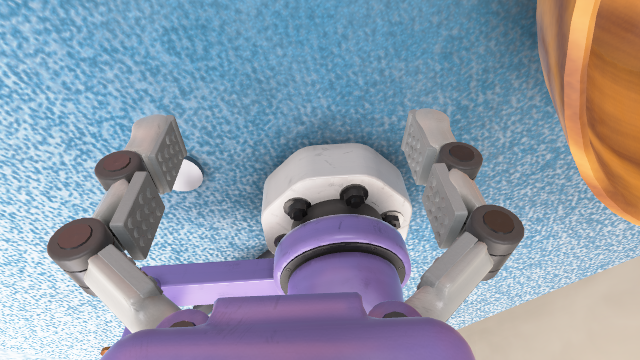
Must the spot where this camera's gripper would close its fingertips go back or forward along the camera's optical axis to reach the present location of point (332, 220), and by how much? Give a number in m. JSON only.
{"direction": "forward", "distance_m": 0.145}

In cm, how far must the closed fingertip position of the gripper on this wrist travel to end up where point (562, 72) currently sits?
11.6

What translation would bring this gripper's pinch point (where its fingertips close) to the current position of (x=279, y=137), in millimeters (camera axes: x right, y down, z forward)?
(-27, -20, 189)

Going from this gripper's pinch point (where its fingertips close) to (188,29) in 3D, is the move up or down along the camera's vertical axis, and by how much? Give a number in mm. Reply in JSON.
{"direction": "up", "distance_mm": 89}

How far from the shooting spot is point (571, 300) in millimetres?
1841

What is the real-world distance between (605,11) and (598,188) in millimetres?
141

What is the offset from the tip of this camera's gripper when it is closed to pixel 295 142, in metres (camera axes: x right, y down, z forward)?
(-0.013, -0.016, 0.193)

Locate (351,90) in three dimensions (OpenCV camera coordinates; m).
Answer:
(0.026, -0.074, 0.289)

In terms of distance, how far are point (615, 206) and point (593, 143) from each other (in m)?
0.040

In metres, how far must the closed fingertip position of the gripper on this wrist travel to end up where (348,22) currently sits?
0.158

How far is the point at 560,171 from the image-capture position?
36.7 centimetres

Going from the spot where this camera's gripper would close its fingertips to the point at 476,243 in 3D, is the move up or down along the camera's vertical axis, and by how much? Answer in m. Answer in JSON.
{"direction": "down", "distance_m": 0.034}

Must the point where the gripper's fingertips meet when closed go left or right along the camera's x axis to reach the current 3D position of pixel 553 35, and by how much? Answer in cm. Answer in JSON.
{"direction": "right", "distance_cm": 11.2}

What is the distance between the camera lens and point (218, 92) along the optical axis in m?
0.283

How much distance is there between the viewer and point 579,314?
5.864 feet

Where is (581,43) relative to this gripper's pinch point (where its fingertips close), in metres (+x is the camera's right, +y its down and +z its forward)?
(0.109, -0.034, 0.004)

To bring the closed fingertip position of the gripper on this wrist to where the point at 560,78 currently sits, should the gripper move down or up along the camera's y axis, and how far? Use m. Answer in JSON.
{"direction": "up", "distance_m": 0.026}

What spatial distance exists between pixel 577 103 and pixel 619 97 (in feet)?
0.520

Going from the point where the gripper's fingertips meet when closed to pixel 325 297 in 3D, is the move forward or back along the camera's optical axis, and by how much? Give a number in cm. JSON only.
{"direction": "back", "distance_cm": 6.4}

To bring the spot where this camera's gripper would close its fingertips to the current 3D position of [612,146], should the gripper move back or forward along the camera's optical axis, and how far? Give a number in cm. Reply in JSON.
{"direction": "forward", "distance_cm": 11.1}
